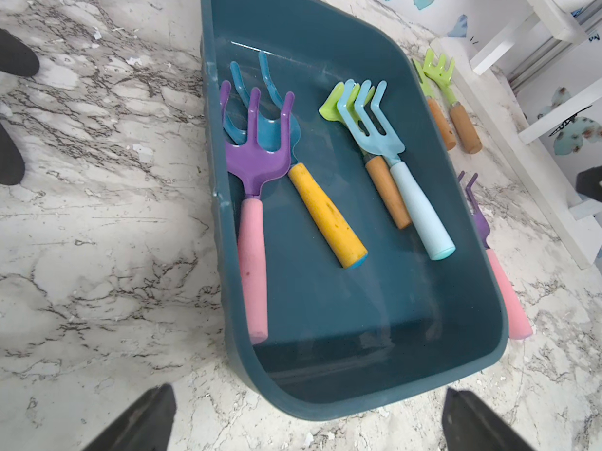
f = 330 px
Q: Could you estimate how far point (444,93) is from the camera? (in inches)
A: Depth: 22.3 in.
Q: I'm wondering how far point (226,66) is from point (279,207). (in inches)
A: Around 5.9 in, point to point.
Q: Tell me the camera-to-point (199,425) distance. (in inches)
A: I'd say 8.2 in.
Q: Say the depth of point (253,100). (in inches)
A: About 12.0 in from the camera.
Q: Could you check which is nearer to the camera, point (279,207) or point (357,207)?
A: It looks like point (279,207) is nearer.
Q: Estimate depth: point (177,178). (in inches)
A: Close to 10.4 in.
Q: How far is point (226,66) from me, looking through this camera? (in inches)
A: Depth: 12.9 in.
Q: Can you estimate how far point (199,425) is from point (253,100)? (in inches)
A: About 9.7 in apart.
